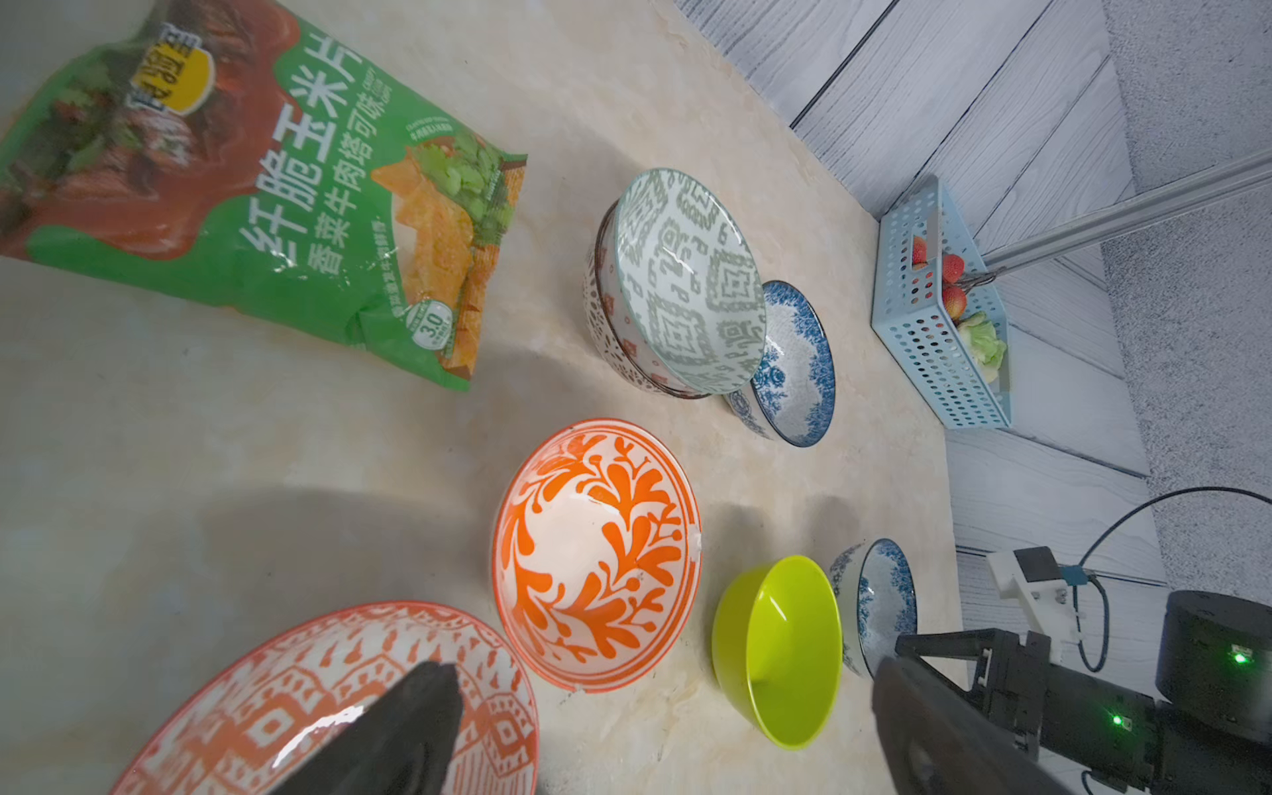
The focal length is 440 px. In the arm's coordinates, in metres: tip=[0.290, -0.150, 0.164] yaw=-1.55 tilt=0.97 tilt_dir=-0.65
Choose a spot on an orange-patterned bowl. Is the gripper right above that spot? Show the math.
Orange-patterned bowl: pixel (598, 534)
Where the gripper would land: (431, 593)
Gap right in the image ≈ 0.081 m
Gap up in the image ≈ 0.023 m
Image right, in the arm's axes = (cos(yaw), sin(yaw)) = (cos(-1.55), sin(-1.55)) = (0.021, -1.000)
Image up, in the arm's axes = (-sin(yaw), cos(yaw)) = (1.000, 0.021)
Move = gap right × image right + gap up × image up = 0.081 × (0.021, -1.000) + 0.023 × (1.000, 0.021) = (0.025, -0.081) m
New position = tip + move = (0.290, -0.150) + (0.025, -0.081) = (0.315, -0.231) m
Length of the move = √(0.025² + (-0.081)²) = 0.085 m
Lined up (within 0.02 m)? 0.085 ≥ 0.02, so no
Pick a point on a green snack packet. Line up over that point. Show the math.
Green snack packet: pixel (222, 167)
Where the gripper would land: (431, 593)
Gap right in the image ≈ -0.091 m
Gap up in the image ≈ 0.138 m
Image right, in the arm's axes = (cos(yaw), sin(yaw)) = (cos(-1.55), sin(-1.55)) = (0.021, -1.000)
Image up, in the arm's axes = (-sin(yaw), cos(yaw)) = (1.000, 0.021)
Move = gap right × image right + gap up × image up = -0.091 × (0.021, -1.000) + 0.138 × (1.000, 0.021) = (0.136, 0.094) m
New position = tip + move = (0.290, -0.150) + (0.136, 0.094) = (0.426, -0.056) m
Length of the move = √(0.136² + 0.094²) = 0.165 m
Lined up before moving (within 0.02 m)? 0.165 ≥ 0.02, so no
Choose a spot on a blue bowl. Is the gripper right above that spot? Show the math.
Blue bowl: pixel (784, 404)
Where the gripper would land: (431, 593)
Gap right in the image ≈ 0.246 m
Gap up in the image ≈ 0.117 m
Image right, in the arm's axes = (cos(yaw), sin(yaw)) = (cos(-1.55), sin(-1.55)) = (0.021, -1.000)
Image up, in the arm's axes = (-sin(yaw), cos(yaw)) = (1.000, 0.021)
Move = gap right × image right + gap up × image up = 0.246 × (0.021, -1.000) + 0.117 × (1.000, 0.021) = (0.122, -0.244) m
New position = tip + move = (0.290, -0.150) + (0.122, -0.244) = (0.412, -0.394) m
Length of the move = √(0.122² + (-0.244)²) = 0.273 m
Lined up (within 0.02 m)? 0.273 ≥ 0.02, so no
